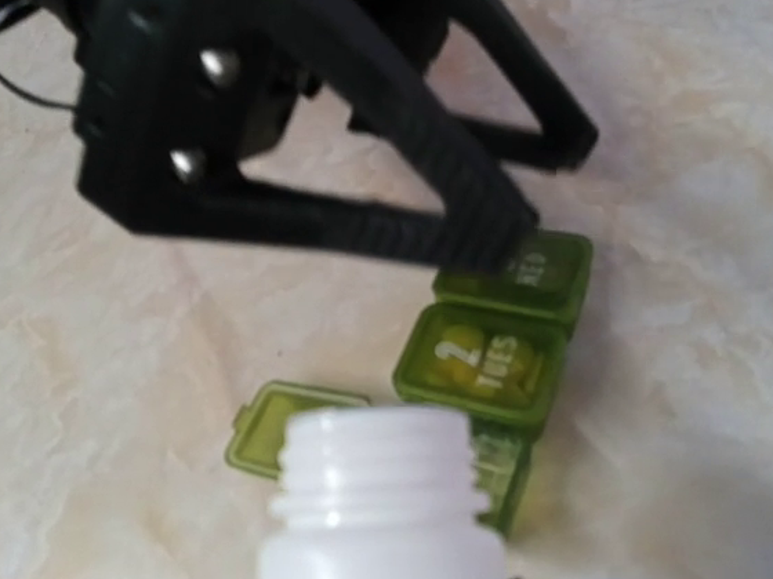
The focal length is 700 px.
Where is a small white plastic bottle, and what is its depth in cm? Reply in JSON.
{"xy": [377, 505], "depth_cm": 7.7}
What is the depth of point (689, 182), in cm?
21.9
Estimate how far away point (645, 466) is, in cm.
16.7
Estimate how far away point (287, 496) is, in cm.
8.4
